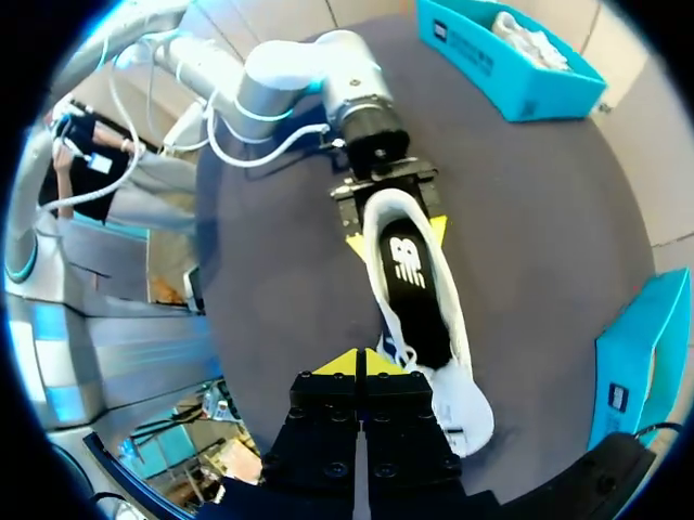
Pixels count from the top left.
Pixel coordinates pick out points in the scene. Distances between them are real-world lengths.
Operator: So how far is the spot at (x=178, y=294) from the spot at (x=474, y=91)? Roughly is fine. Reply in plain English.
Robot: 1992 mm
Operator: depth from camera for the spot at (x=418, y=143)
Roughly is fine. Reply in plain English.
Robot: Its depth is about 314 mm.
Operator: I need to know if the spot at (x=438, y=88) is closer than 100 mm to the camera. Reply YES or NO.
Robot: NO.
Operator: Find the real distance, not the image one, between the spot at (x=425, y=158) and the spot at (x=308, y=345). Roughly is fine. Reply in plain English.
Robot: Around 325 mm, point to point.
